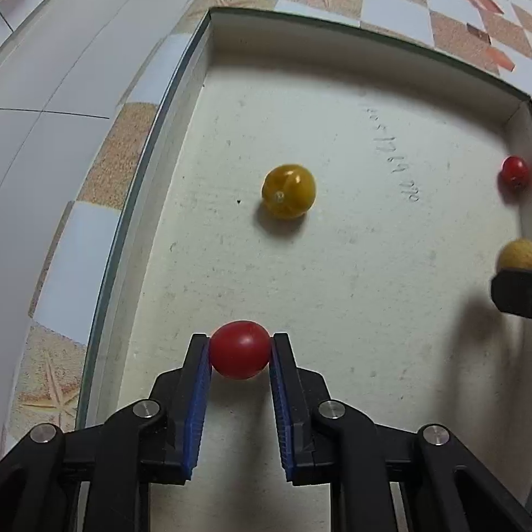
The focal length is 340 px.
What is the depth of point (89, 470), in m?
0.062
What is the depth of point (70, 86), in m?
0.904
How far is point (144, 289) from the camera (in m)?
0.148
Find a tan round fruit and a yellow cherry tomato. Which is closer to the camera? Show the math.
Tan round fruit: at (525, 254), depth: about 10.6 cm
Yellow cherry tomato: at (288, 186), depth: about 13.7 cm
Compare the depths: 10.6 < 13.7
Closer to the camera: tan round fruit
